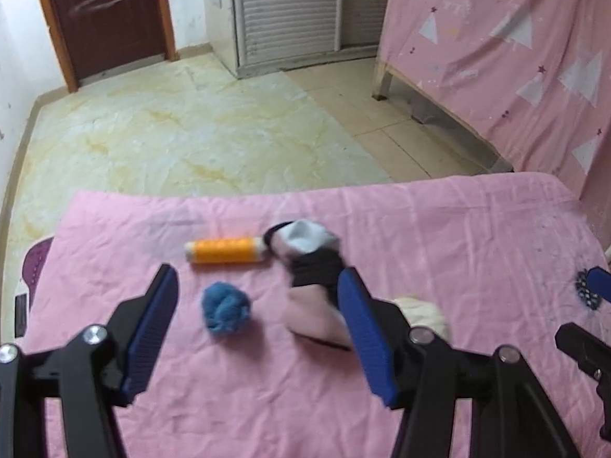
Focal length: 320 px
Prompt: For this image, determine the depth of the pink-clothed table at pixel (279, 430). [inches] No need to be exact.
Response: It's roughly 6 inches from the lens.

Prompt: If you measured straight from the pink-clothed table to the cream wad at pixel (422, 315) with a ruler, what would you get? [inches] No need to be exact.
Response: Around 4 inches.

Prompt: How far from the camera would you say the cream wad is? [inches] No need to be exact.
Response: Depth: 6 inches.

Prompt: Would you say the blue yarn ball is wider than 0.5 inches? Yes or no?
Response: Yes.

Prompt: Compute the depth of the blue yarn ball in camera coordinates. [inches] No need to be exact.
Response: Maybe 7 inches.

